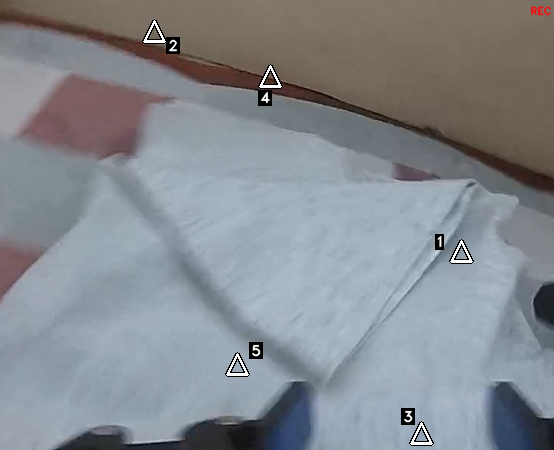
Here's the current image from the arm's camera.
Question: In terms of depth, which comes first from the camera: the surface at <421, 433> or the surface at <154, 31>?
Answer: The surface at <421, 433>.

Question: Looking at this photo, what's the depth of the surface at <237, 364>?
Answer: 8.2 inches.

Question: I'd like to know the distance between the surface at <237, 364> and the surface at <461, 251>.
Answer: 4.8 inches.

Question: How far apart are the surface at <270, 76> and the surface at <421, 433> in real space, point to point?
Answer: 9.2 inches.

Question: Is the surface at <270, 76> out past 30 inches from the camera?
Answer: No.

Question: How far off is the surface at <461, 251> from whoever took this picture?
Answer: 10.2 inches.

